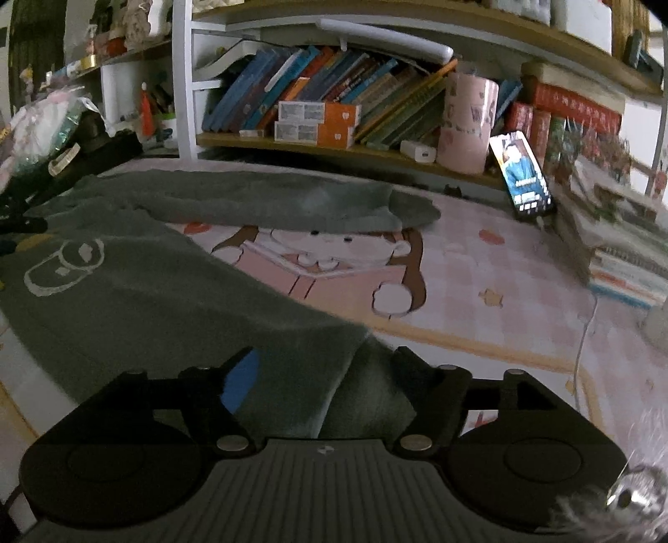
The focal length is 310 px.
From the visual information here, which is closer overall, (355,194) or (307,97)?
(355,194)

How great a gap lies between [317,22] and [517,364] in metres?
0.507

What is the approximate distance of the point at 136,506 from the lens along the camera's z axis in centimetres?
3.3

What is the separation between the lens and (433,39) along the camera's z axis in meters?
0.453

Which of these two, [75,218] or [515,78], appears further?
[515,78]

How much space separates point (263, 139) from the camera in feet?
1.820

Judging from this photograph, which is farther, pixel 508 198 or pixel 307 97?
pixel 307 97

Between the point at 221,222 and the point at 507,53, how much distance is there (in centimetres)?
64.3

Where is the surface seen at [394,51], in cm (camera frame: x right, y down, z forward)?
(11.9, -37.6, 40.8)

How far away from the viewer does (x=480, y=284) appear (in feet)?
0.882

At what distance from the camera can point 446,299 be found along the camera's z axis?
24.9 cm

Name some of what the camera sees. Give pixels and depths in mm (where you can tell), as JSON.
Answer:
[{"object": "white emblem", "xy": [63, 267]}, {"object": "pink cylinder", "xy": [468, 121], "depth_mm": 393}, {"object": "phone", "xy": [522, 176], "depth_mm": 409}, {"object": "bookshelf", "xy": [244, 142], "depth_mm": 560}]

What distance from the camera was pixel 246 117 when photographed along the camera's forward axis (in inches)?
23.17

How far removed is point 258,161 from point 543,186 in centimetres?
54.4

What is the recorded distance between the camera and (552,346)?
203mm

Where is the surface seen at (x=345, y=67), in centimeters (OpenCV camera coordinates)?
(4.2, -38.5, 47.6)

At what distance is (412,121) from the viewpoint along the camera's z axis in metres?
0.493

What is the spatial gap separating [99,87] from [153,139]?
0.310 meters
